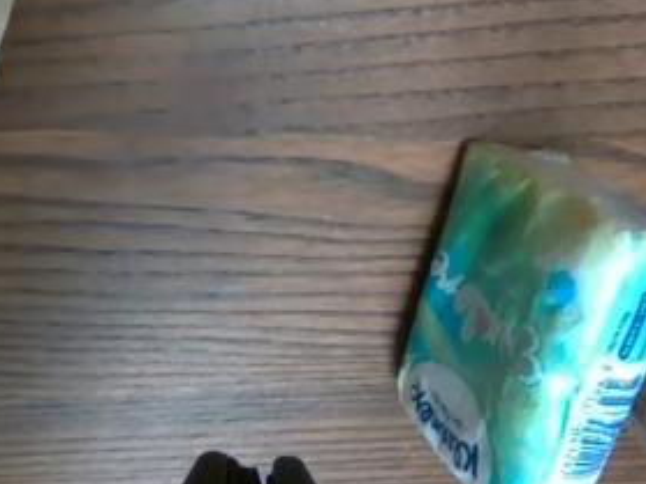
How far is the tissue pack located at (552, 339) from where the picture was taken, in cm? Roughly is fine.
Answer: 15cm
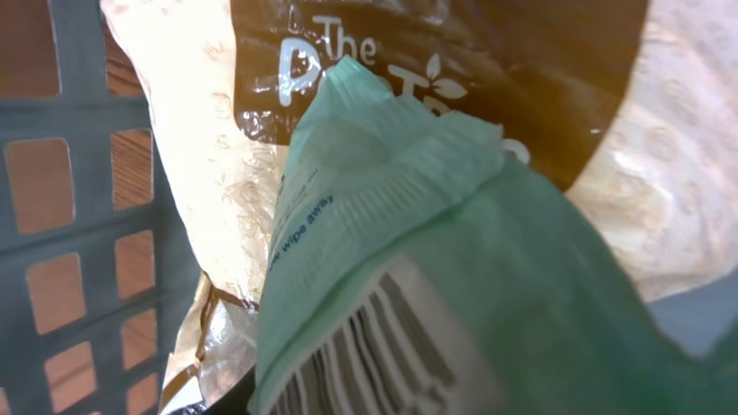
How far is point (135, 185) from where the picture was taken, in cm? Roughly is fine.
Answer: 11cm
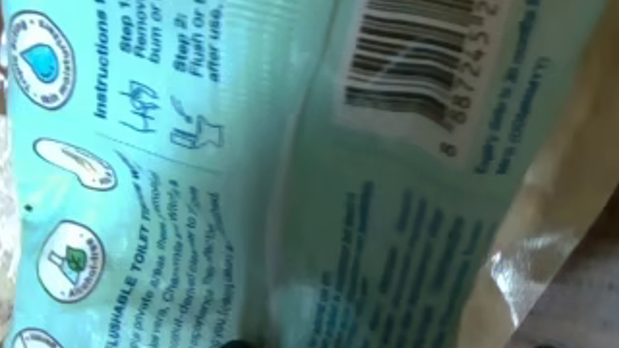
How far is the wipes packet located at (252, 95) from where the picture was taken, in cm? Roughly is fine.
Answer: 8cm
